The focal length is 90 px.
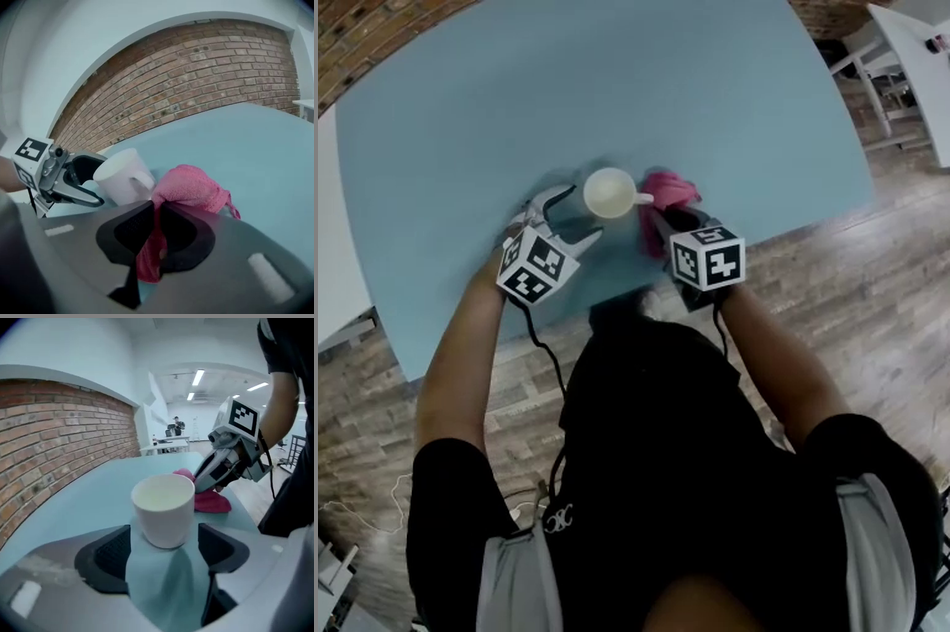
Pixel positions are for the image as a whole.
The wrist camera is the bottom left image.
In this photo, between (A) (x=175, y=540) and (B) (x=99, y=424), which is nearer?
(A) (x=175, y=540)

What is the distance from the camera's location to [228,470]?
138 mm

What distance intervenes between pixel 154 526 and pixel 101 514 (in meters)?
0.188

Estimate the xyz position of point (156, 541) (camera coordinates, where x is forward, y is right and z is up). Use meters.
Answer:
(0.116, -0.001, -0.095)

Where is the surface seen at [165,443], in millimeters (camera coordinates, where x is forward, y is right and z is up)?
(1331, 130, 461)

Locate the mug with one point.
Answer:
(164, 509)

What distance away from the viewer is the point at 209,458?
19.4 cm

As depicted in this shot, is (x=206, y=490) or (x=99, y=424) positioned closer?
(x=206, y=490)

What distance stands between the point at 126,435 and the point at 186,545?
1.314m

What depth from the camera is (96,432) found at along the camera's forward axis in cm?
70.1

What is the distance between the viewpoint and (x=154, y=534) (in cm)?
10.7

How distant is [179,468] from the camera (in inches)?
15.84

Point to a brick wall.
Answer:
(29,447)

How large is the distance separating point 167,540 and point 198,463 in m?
0.404

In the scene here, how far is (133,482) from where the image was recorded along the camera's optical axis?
0.347 m

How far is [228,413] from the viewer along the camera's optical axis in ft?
0.355

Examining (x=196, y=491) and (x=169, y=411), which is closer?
(x=196, y=491)

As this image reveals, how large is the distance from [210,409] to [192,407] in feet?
3.176

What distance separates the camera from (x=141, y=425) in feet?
4.667
